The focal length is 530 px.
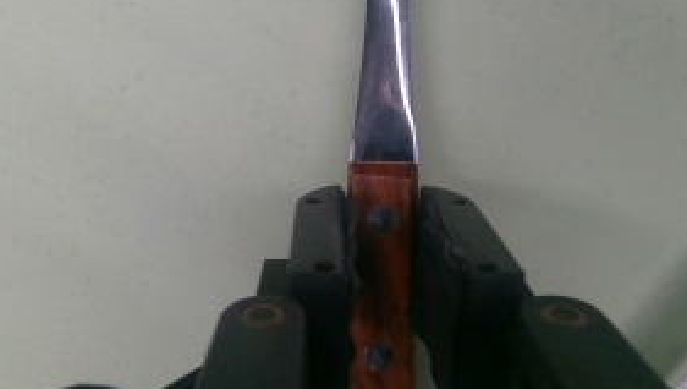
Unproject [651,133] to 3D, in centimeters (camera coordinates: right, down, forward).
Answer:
(6.3, -1.2, 10.9)

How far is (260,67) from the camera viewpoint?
0.116 meters

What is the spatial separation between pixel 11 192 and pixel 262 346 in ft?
0.317

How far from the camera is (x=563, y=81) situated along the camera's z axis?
4.32 inches

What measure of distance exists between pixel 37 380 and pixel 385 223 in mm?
105

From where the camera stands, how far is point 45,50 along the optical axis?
4.75 inches

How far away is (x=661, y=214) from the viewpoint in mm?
111

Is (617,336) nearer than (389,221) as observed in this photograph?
Yes

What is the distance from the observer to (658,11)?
0.347ft

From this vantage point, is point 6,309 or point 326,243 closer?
point 326,243

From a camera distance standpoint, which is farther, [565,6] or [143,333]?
[143,333]

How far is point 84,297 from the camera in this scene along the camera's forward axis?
12.9 cm

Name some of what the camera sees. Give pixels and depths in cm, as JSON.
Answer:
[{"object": "tray", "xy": [62, 89], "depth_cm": 12.1}]

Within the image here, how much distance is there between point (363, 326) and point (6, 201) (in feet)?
0.310

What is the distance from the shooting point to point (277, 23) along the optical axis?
114 mm

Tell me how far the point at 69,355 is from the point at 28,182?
0.045 metres

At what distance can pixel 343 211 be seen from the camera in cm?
9.1

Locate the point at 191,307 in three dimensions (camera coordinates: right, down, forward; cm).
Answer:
(-3.6, 2.7, 12.7)
